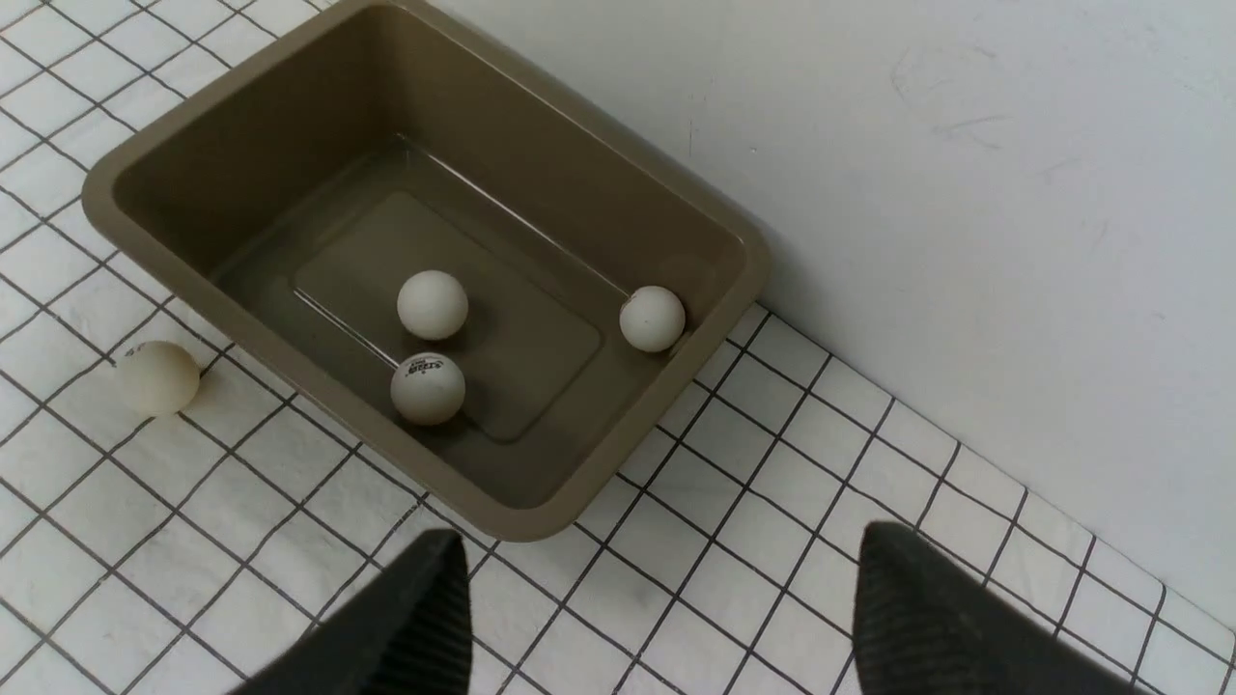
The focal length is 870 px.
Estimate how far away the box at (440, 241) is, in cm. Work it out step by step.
True size: about 30.7 cm
Opposite edges: (224, 76), (665, 412)
Size in the image = sqrt((665 - 224)^2 + (412 - 76)^2) = 554 px
Distance = focal length * true size / size in the image = 870 * 30.7 / 554 = 48.2 cm
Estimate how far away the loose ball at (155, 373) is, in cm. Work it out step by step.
True size: about 4.1 cm
Opposite edges: (138, 344), (179, 412)
Size in the image = sqrt((179 - 138)^2 + (412 - 344)^2) = 79 px
Distance = focal length * true size / size in the image = 870 * 4.1 / 79 = 45.2 cm
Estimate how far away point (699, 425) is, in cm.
53.4
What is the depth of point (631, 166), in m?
0.508
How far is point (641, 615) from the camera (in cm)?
47.3
